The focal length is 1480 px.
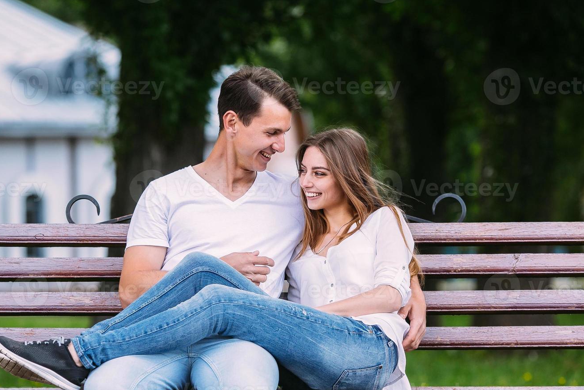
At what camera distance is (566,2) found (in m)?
12.9

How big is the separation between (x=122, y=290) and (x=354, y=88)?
16.3 metres

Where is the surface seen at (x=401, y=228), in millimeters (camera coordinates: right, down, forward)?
(444, 137, 6018)

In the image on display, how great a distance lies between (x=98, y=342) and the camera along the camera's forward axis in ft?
16.6

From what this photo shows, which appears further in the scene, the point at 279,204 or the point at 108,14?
the point at 108,14

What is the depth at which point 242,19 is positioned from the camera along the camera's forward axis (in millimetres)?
11797

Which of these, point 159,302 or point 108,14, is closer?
point 159,302

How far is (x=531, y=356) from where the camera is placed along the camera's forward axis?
14.1m

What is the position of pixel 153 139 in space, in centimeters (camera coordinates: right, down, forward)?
(-114, -45, 1220)

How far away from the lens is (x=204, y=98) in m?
11.8

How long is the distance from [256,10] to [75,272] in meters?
6.13

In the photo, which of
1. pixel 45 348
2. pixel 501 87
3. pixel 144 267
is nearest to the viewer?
pixel 45 348

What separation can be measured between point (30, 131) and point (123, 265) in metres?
34.4

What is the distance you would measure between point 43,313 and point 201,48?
5.79 m

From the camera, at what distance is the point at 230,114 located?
6647 mm

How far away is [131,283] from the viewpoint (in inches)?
232

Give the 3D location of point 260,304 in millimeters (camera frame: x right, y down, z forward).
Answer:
(-112, 385, 5190)

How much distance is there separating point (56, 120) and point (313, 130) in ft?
110

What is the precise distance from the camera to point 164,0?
37.0 feet

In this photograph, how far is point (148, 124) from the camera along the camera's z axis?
12171 millimetres

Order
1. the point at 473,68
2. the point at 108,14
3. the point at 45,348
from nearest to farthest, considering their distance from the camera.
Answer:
the point at 45,348 < the point at 108,14 < the point at 473,68

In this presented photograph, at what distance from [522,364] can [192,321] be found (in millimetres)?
8282

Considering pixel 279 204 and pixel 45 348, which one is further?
pixel 279 204
